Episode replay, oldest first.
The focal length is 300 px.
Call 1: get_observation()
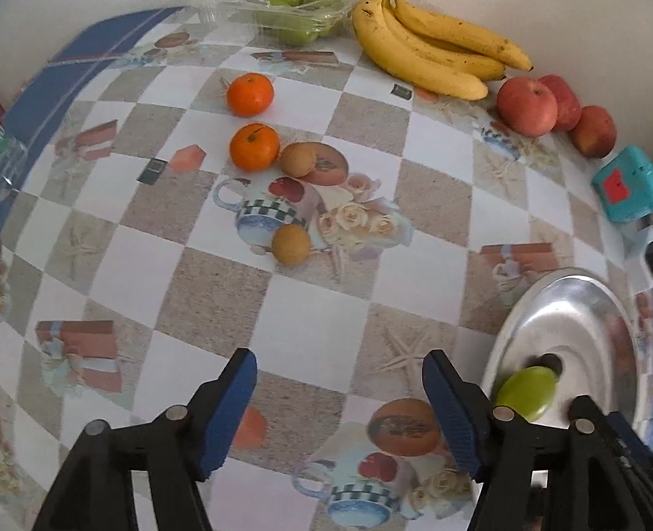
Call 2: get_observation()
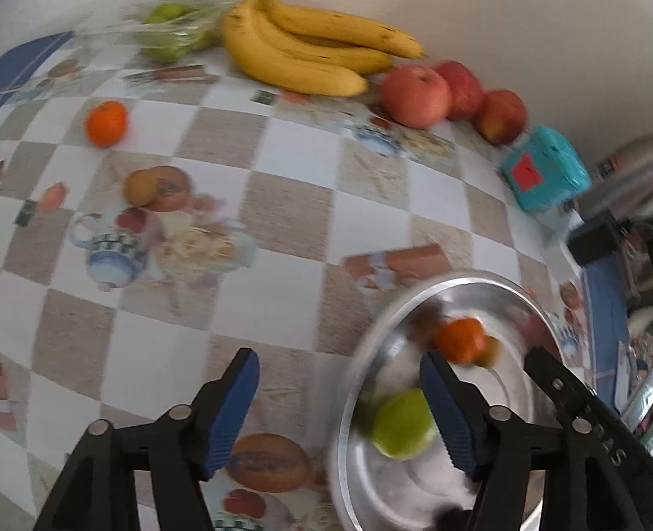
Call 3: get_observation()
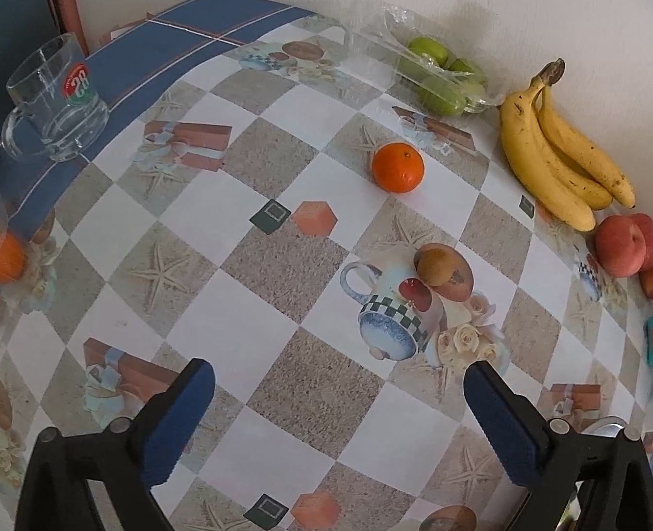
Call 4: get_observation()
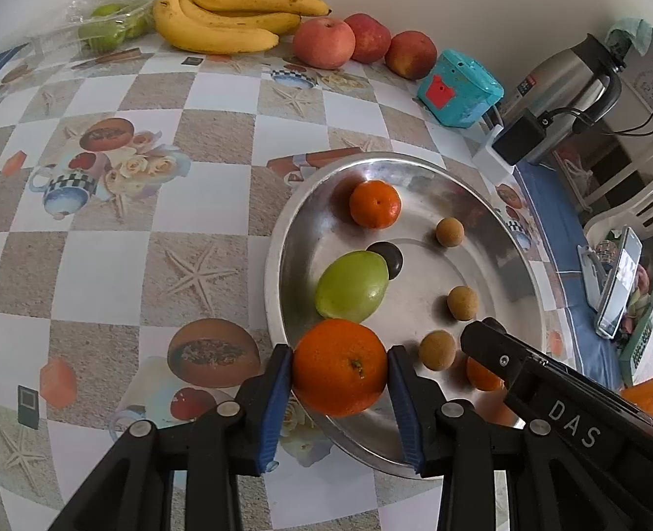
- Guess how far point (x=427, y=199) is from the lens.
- 24.7 centimeters
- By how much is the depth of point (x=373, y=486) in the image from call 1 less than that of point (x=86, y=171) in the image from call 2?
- 2.7 centimeters
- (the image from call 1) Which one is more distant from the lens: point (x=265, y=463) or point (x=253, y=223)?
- Point (x=253, y=223)
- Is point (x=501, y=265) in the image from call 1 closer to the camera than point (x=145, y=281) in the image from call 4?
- Nope
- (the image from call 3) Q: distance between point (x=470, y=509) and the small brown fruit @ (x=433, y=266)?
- 19.0 centimeters
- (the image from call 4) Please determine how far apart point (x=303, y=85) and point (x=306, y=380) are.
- 29.2 centimeters
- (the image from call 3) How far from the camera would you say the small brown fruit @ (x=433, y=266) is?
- 19.3 centimeters
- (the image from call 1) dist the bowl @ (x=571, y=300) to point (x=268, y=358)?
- 25.4 centimeters
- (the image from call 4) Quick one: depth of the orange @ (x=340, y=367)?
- 9.5 centimeters
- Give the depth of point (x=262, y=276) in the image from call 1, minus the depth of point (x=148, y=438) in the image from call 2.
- 13.1 centimeters
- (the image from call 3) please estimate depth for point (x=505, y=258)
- 22.4 centimeters
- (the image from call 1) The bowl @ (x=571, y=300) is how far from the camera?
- 19.9 centimeters
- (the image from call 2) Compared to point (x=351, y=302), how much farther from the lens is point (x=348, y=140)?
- 5.1 centimeters
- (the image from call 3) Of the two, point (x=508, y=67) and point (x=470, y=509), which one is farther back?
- Point (x=508, y=67)
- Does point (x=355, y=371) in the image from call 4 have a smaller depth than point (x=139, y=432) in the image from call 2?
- Nope
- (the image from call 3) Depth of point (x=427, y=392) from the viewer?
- 18.2 centimeters
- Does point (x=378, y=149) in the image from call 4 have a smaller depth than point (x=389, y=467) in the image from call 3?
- Nope
